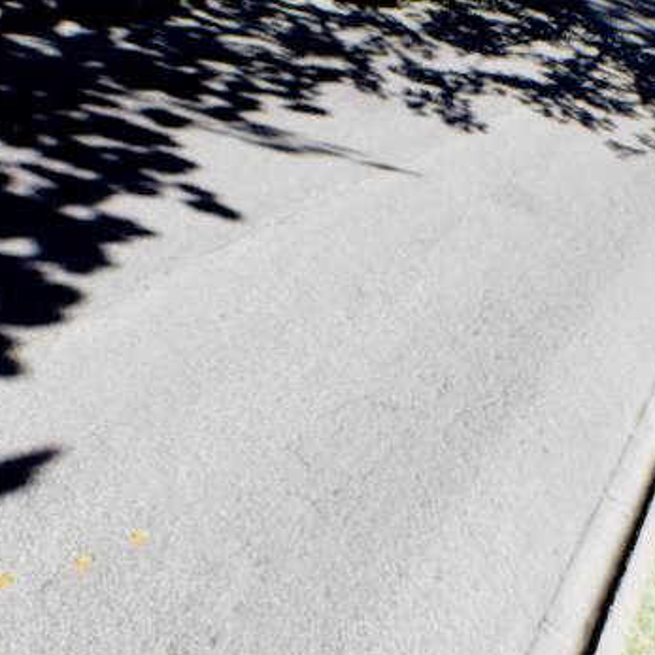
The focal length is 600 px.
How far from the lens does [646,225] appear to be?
8252mm

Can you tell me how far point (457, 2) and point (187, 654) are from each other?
550 inches

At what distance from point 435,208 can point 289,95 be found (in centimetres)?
267

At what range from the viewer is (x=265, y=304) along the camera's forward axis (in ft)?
18.0

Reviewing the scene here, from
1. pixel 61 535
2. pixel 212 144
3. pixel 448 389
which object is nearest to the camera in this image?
pixel 61 535

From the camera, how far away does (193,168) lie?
6669 millimetres

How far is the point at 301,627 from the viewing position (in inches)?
143

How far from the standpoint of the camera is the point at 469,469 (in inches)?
183

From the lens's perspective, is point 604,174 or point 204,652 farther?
point 604,174

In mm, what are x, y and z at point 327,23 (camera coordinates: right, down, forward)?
(89, -5119, 10521)

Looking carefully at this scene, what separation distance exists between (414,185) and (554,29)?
31.4 feet

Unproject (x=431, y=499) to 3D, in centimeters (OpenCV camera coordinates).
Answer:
(79, 129, 440)

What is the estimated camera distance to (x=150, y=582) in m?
3.68

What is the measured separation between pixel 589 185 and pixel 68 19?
733cm

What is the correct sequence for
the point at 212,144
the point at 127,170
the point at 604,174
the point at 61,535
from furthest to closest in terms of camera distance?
the point at 604,174, the point at 212,144, the point at 127,170, the point at 61,535

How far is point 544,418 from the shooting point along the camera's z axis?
520cm

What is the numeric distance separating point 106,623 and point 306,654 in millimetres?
1110

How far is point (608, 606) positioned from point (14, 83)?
7532mm

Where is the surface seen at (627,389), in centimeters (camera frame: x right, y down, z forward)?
(305, 63, 570)

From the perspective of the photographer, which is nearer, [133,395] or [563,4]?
[133,395]

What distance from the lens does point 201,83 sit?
26.2 feet

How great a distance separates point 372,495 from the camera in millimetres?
4338

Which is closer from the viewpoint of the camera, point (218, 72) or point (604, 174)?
point (218, 72)
